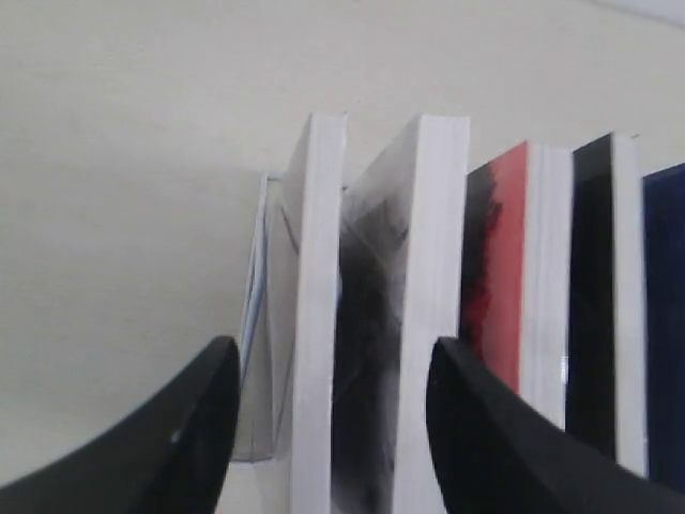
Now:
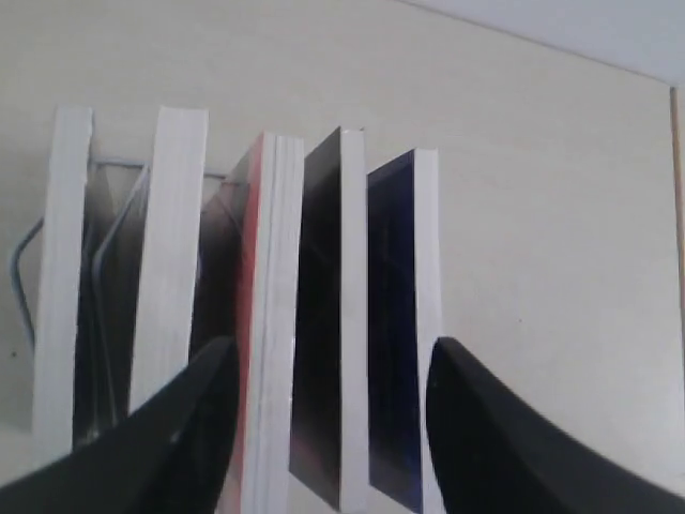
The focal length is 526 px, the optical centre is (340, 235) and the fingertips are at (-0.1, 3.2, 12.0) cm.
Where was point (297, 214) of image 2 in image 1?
[566, 232]
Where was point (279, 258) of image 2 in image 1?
[550, 283]
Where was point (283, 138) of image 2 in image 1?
[549, 148]
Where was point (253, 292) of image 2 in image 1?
[520, 331]
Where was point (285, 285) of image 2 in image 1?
[553, 325]
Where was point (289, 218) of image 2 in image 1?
[558, 236]
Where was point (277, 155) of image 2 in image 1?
[544, 167]
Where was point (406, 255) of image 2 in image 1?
[680, 269]
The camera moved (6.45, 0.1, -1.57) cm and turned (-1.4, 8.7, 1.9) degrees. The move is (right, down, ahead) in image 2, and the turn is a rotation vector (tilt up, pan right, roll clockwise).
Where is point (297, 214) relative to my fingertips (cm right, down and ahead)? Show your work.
Same point in image 1: (566, 232)
Lens distortion: small
With the camera's turn undone = (566, 232) rotated by (1.4, -8.7, -1.9) degrees = (476, 214)
Shift in x = 476 - 297 = 179 px
Pixels from centre = 476 - 340 = 136 px
Depth = (focal length × move right - pixels from centre × move ahead) / shift = (526 × 6.45 - 136 × (-1.57)) / 179 = (3392.7 - (-213.52)) / 179 = 3606.22 / 179 = 20.1 cm
Right of the camera = (x - centre x) × depth / focal length = (297 - 340) × 20.1 / 526 = -1.6 cm
Down from the camera = (y - centre y) × depth / focal length = (214 - 235) × 20.1 / 526 = -0.8 cm
Offset = (right, down, depth) - fingertips = (-1.6, -0.8, 20.1) - (-0.1, 3.2, 12.0) = (-1.5, -4.0, 8.1) cm
Between the fingers? no
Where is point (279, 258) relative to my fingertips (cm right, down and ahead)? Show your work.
Same point in image 1: (550, 283)
Lens distortion: small
With the camera's turn undone = (550, 283) rotated by (1.4, -8.7, -1.9) degrees = (463, 263)
Shift in x = 463 - 279 = 184 px
Pixels from centre = 463 - 340 = 123 px
Depth = (focal length × move right - pixels from centre × move ahead) / shift = (526 × 6.45 - 123 × (-1.57)) / 184 = (3392.7 - (-193.11)) / 184 = 3585.81 / 184 = 19.5 cm
Right of the camera = (x - centre x) × depth / focal length = (279 - 340) × 19.5 / 526 = -2.3 cm
Down from the camera = (y - centre y) × depth / focal length = (258 - 235) × 19.5 / 526 = 0.9 cm
Offset = (right, down, depth) - fingertips = (-2.3, 0.9, 19.5) - (-0.1, 3.2, 12.0) = (-2.2, -2.3, 7.5) cm
Between the fingers? no
